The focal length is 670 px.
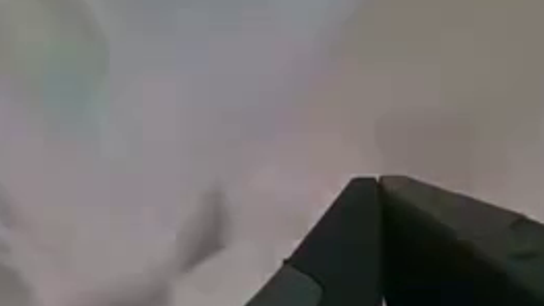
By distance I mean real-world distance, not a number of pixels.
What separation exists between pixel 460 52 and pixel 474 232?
0.177m

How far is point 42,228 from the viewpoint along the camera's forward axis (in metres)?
0.227

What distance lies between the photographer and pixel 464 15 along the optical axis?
242 mm

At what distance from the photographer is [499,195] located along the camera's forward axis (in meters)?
0.250

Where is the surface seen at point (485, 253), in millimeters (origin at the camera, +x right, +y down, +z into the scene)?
(22, 10, 71)

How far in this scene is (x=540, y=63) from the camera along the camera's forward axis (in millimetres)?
247

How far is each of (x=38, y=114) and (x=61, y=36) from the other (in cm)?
2.7

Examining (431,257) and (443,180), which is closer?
(431,257)

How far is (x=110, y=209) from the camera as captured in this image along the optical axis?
23.0 centimetres

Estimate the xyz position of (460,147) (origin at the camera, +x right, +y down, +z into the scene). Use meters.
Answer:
(0.070, -0.002, 0.246)

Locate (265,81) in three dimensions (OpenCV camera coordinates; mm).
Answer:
(-2, -25, 233)

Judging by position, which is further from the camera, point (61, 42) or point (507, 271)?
point (61, 42)

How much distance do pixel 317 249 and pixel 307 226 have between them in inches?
6.31

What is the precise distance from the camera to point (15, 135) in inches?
8.77

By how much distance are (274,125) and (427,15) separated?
6.9 cm

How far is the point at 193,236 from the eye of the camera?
235 millimetres

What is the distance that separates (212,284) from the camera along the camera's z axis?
0.237 m

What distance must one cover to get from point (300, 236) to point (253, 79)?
0.058 meters

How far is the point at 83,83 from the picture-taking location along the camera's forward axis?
8.84 inches

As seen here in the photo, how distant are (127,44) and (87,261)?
0.073 m

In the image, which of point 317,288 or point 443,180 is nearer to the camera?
point 317,288
